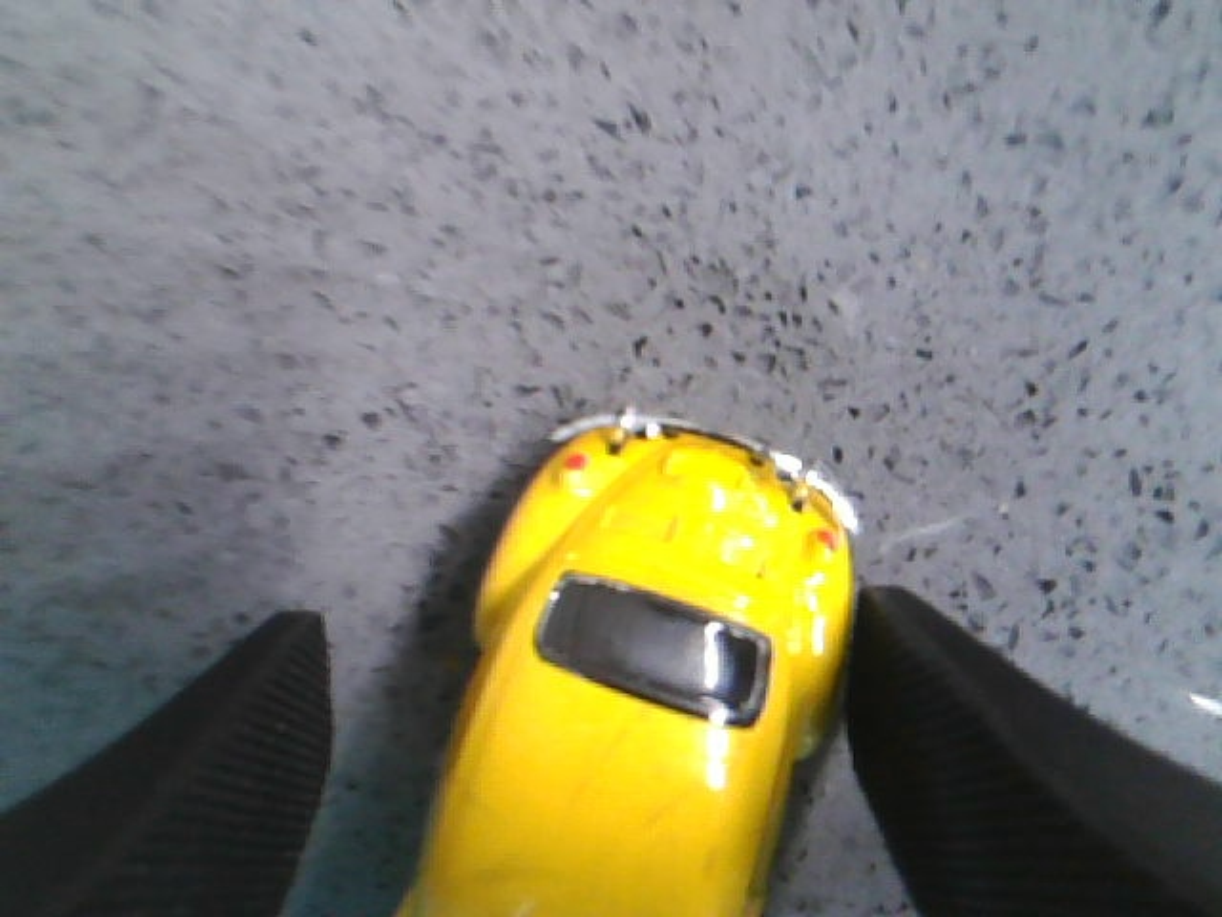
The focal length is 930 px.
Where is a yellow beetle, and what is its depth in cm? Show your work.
Pixel: (663, 612)
Edge pixels: (482, 654), (819, 738)
Size in pixels = √((819 − 482)² + (738 − 654)²) = 347 px
Actual size ≈ 4.2 cm
Depth = focal length × actual size / size in pixels = 930 × 4.2 / 347 = 11.3 cm
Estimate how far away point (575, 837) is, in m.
0.098
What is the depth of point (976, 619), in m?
0.133
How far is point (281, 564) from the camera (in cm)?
14.9
